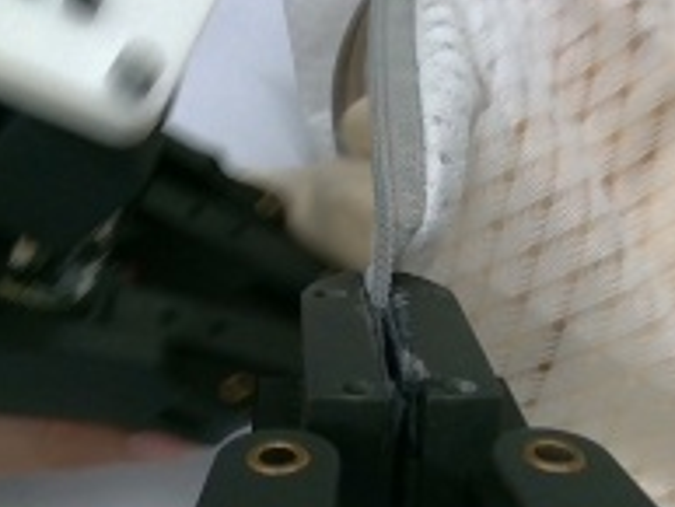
please estimate depth for pixel (12,78)
Answer in millimeters. 91
More than 90 mm between the camera and pixel (396,78)? Return a boolean. true
How far does the camera sit from pixel (431,400) (millimeters)? 77
